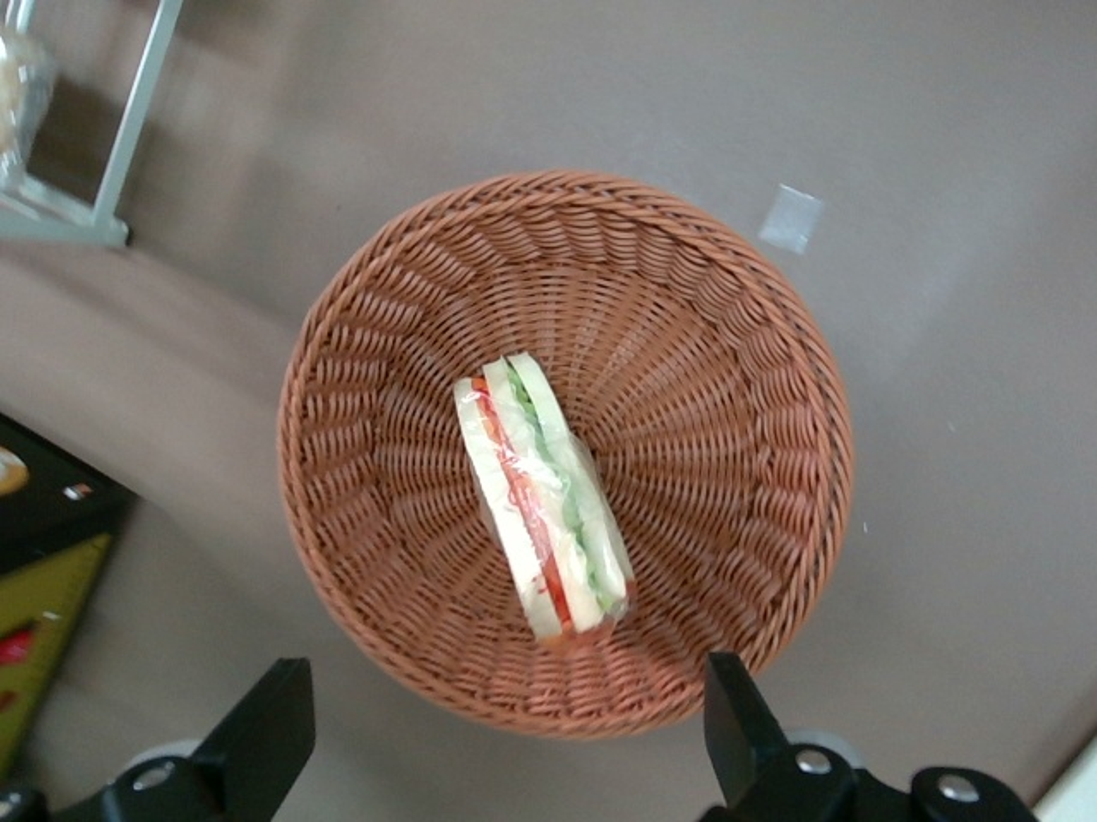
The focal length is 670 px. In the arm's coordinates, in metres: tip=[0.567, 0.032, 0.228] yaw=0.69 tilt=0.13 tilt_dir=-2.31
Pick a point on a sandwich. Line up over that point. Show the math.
Sandwich: pixel (539, 497)
Going straight down, the gripper lands at: (566, 476)
Gap right in the picture ≈ -0.012 m
Gap up in the picture ≈ -0.008 m
Picture right, in the arm's axes = (cos(yaw), sin(yaw)) = (cos(0.69), sin(0.69)) = (0.771, 0.637)
Picture up, in the arm's axes = (-sin(yaw), cos(yaw)) = (-0.637, 0.771)
Move = gap right × picture right + gap up × picture up = -0.012 × (0.771, 0.637) + (-0.008) × (-0.637, 0.771) = (-0.004, -0.014) m
Goal = tip + move = (0.567, 0.032) + (-0.004, -0.014) = (0.563, 0.018) m
Length of the move = √((-0.004)² + (-0.014)²) = 0.015 m
Lined up before moving (within 0.02 m)? 0.015 < 0.02, so yes
